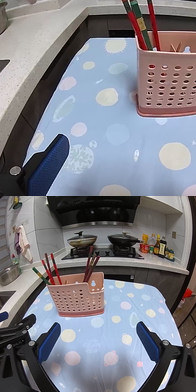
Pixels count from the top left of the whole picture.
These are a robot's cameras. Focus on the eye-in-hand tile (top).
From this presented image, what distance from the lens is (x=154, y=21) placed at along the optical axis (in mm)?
228

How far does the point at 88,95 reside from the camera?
14.43 inches

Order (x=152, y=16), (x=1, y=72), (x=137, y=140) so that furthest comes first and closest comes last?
(x=1, y=72) > (x=137, y=140) > (x=152, y=16)

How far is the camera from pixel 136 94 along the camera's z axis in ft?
1.145

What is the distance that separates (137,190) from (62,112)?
0.684 ft

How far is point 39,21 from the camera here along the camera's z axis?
0.604 metres

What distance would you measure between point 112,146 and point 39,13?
69.2 cm

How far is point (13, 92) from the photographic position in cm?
33.1

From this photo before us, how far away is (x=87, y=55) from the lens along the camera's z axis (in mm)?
473

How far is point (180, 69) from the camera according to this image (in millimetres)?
218

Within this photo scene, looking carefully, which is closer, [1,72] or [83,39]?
[1,72]

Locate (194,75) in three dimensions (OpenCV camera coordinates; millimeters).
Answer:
(143, -32, 222)

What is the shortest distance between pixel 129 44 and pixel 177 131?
0.289m

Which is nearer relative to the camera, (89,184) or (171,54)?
(171,54)

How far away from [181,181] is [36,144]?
261mm

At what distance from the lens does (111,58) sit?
44.4cm

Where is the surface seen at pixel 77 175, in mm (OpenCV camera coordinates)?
(-38, 125, 257)
